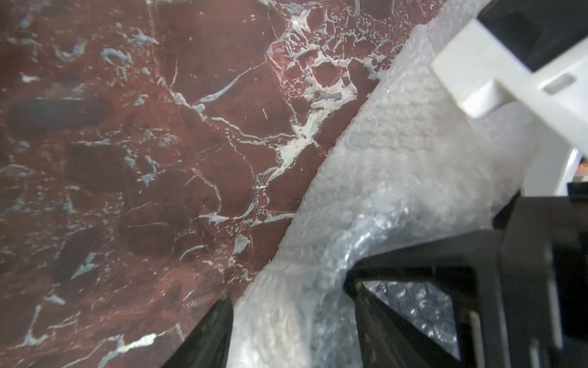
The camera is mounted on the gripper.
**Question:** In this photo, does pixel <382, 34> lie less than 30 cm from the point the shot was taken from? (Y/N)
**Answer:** Y

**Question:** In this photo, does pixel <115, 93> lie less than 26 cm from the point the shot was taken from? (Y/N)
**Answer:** Y

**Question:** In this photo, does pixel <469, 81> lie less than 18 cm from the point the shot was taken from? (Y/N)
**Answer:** Y

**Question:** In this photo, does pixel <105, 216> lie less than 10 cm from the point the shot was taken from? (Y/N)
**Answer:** N

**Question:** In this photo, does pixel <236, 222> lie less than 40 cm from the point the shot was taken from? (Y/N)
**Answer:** Y

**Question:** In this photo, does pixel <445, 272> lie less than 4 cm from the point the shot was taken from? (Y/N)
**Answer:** N

